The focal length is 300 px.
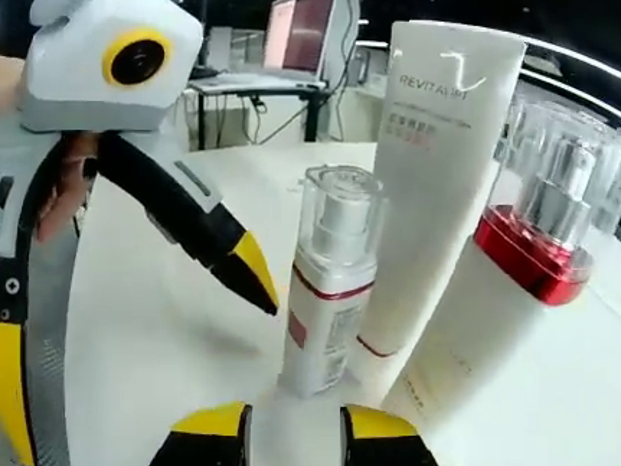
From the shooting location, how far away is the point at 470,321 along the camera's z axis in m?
0.08

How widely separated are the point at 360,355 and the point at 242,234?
9.6 centimetres

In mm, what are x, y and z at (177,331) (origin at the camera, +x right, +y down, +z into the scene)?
(-89, 65, 183)

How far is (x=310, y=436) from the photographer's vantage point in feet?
0.44

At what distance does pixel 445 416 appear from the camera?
9.5 cm

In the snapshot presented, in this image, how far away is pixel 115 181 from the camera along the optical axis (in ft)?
0.47

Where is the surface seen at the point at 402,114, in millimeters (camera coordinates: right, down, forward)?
(38, -48, 113)

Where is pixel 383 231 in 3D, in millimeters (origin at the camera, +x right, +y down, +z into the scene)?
(32, -1, 131)

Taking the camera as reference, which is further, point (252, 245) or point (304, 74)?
point (304, 74)

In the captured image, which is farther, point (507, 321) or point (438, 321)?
point (438, 321)

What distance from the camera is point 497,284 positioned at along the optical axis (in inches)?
2.92

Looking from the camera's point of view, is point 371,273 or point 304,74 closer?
point 371,273

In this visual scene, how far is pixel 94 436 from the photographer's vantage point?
0.344 feet

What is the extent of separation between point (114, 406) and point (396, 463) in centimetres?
15.3

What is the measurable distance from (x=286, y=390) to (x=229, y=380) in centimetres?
3.4

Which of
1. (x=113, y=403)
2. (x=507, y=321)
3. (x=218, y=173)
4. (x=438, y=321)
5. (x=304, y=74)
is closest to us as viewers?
(x=507, y=321)

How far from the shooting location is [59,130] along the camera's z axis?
0.09m

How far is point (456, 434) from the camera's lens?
10.5 centimetres

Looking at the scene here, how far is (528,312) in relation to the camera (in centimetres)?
6.6

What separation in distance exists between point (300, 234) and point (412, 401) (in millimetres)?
86

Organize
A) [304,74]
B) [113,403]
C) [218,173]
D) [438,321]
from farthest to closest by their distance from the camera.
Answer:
[304,74] → [218,173] → [113,403] → [438,321]

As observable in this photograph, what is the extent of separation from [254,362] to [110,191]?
0.35m

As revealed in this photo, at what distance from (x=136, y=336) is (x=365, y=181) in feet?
0.57
